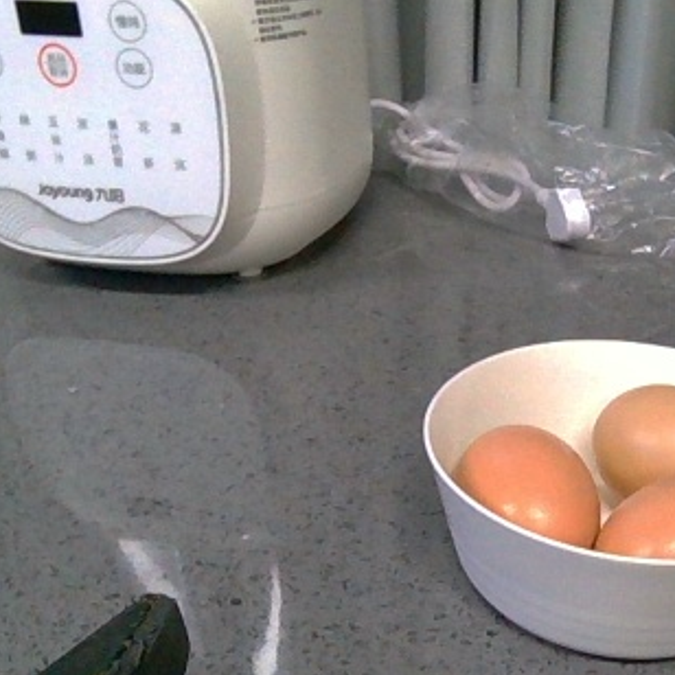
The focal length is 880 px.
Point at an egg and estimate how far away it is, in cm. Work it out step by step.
Position in the image: (522, 472)
Endpoints: (470, 447), (600, 512)
Size in the image = sqrt((600 - 470)^2 + (512 - 447)^2) = 145 px
True size: about 4.2 cm
Distance from the camera = focal length * true size / size in the image = 880 * 4.2 / 145 = 25.5 cm
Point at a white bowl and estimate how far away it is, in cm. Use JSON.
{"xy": [599, 603], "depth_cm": 21.5}
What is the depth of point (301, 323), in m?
0.42
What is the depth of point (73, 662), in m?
0.09
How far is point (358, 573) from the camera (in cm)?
26.6
